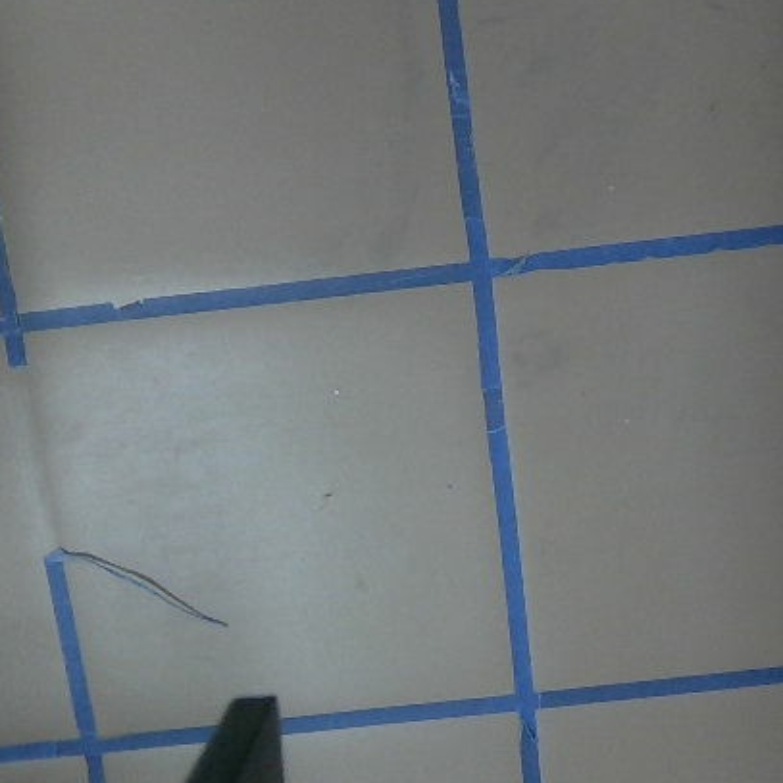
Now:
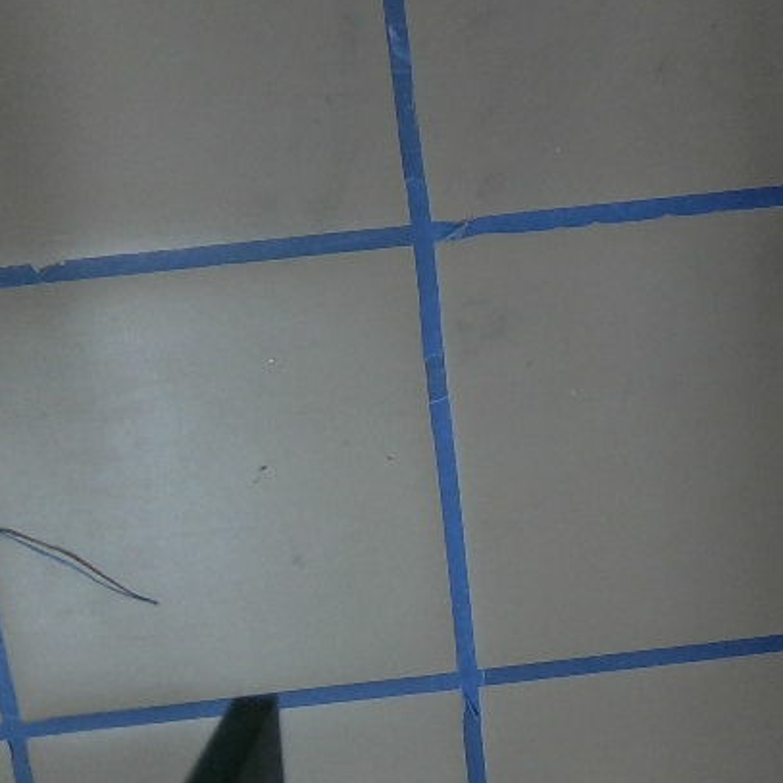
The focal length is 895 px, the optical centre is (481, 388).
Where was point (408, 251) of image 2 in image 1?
[467, 286]
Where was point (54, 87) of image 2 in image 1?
[135, 137]
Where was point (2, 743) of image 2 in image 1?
[80, 758]
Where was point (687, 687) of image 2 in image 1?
[742, 713]
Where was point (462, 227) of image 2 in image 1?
[520, 263]
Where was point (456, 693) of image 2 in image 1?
[513, 715]
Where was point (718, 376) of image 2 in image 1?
[771, 405]
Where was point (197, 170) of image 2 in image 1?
[267, 212]
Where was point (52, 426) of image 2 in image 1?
[130, 455]
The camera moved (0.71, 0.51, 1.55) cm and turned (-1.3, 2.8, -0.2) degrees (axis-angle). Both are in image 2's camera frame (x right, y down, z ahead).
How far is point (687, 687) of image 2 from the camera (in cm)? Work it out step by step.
Match in image 1: (742, 713)
Lens distortion: small
With the camera's turn undone = (742, 713) rotated by (1.3, -2.8, 0.2) degrees = (692, 687)
Parallax in x = 692 - 687 = 5 px, too small to triangulate
Estimated depth ~ 49.3 cm
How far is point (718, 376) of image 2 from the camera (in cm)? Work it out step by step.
Match in image 1: (771, 405)
Lens distortion: small
With the camera's turn undone = (771, 405) rotated by (1.3, -2.8, 0.2) degrees = (723, 386)
Parallax in y = 386 - 376 = 10 px
Pixels from centre = 386 - 388 = -2 px
Depth = (focal length * move down - pixels from centre * move ahead) / parallax = (895 * 0.51 - (-2) * 1.55) / 10 = (456.45 - (-3.1)) / 10 = 459.55 / 10 = 46.0 cm
